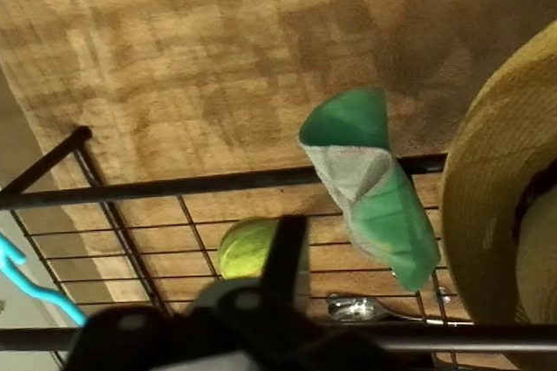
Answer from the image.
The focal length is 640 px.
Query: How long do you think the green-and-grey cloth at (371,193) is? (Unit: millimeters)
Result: 156 millimeters
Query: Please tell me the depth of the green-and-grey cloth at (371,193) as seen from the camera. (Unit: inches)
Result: 17.9 inches
